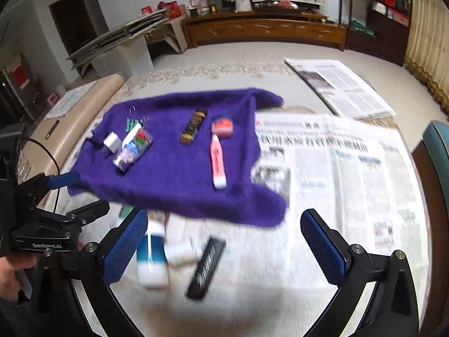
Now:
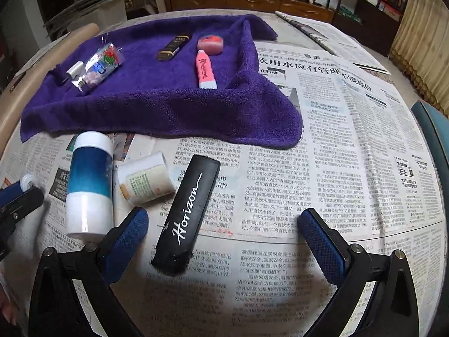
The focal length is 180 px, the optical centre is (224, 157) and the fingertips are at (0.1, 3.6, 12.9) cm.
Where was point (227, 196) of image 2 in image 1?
[230, 260]
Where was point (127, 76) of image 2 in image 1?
[158, 159]
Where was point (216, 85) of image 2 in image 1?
[225, 181]
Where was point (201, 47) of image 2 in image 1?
[214, 132]
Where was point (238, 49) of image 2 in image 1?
[243, 137]
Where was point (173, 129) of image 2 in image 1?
[196, 215]
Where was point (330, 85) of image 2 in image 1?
[323, 160]
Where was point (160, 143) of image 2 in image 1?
[189, 223]
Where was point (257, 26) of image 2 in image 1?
[263, 98]
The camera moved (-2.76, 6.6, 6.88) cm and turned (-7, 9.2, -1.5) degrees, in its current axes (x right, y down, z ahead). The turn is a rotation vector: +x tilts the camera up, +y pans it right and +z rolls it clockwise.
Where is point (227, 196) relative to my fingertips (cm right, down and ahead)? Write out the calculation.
Match in image 1: (230, 260)
Lens distortion: too large to triangulate
Depth by eye ~ 11.9 cm
Right of the camera = (x - centre x) * depth / focal length = (227 - 224) * 11.9 / 180 = 0.2 cm
Down from the camera = (y - centre y) * depth / focal length = (196 - 157) * 11.9 / 180 = 2.6 cm
Offset = (right, down, depth) - fingertips = (0.2, 2.6, 11.9) - (0.1, 3.6, 12.9) = (0.1, -1.0, -1.0) cm
Between the fingers? maybe
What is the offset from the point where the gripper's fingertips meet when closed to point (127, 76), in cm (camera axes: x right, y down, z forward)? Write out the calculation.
Match in image 1: (158, 159)
Lens distortion: too large to triangulate
Depth by eye ~ 18.4 cm
Right of the camera ~ -12.0 cm
Down from the camera ~ -10.1 cm
Offset = (right, down, depth) - fingertips = (-12.0, -10.1, 18.4) - (0.1, 3.6, 12.9) = (-12.1, -13.7, 5.5) cm
Between the fingers? no
